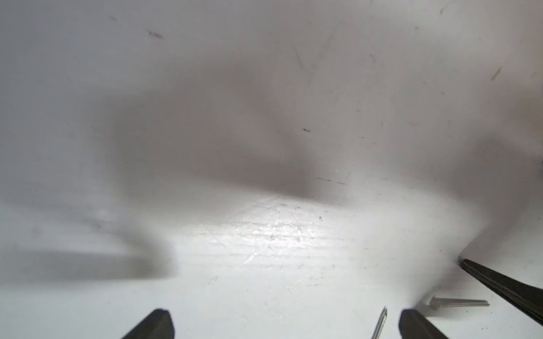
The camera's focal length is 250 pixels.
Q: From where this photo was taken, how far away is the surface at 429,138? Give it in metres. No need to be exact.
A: Looks like 0.13 metres.
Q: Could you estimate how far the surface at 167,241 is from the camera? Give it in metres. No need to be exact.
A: Looks like 0.11 metres.
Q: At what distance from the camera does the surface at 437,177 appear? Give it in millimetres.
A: About 136 millimetres from the camera.
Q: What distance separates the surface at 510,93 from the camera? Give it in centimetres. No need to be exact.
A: Around 13 centimetres.
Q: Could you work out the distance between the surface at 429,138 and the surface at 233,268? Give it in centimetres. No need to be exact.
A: 12 centimetres
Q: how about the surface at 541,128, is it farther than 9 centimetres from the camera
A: Yes.
